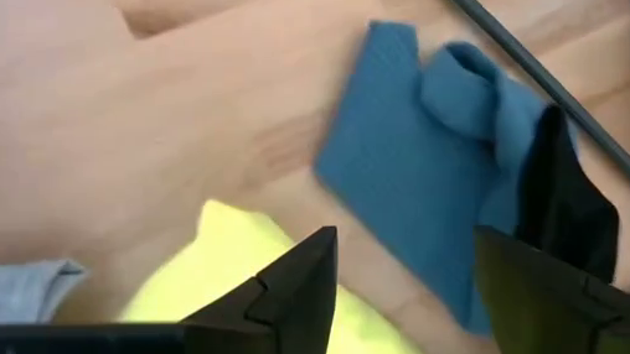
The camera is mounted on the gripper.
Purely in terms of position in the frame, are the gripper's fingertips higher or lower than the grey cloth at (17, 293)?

The gripper's fingertips are higher in the frame.

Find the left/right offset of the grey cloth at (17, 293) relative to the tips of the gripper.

Around 6 in left.

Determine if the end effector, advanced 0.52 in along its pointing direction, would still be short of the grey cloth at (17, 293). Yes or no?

Yes

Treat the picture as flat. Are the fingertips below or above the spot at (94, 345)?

In the picture, the fingertips are above the spot at (94, 345).

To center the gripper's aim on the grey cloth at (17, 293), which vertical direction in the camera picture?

Head down to aim at the grey cloth at (17, 293).

